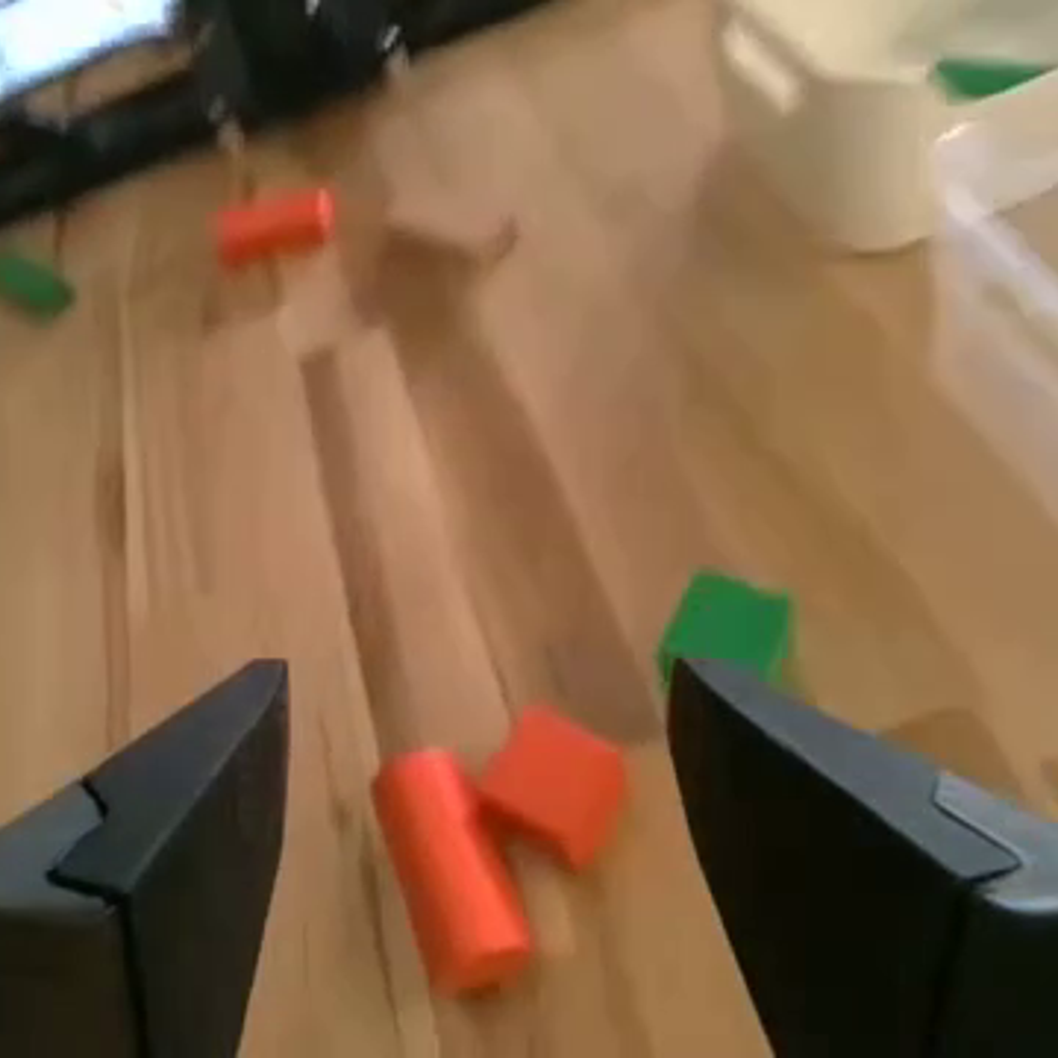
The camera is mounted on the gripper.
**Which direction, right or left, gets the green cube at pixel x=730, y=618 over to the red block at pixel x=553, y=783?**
Left.

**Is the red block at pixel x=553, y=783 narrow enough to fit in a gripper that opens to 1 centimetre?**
No.

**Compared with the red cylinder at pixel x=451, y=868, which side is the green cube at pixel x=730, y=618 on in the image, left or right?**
Right.

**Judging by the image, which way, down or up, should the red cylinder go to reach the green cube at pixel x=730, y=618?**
Up.

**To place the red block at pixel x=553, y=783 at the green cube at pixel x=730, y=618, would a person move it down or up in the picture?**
Up.

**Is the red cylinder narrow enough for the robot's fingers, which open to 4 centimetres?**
Yes.

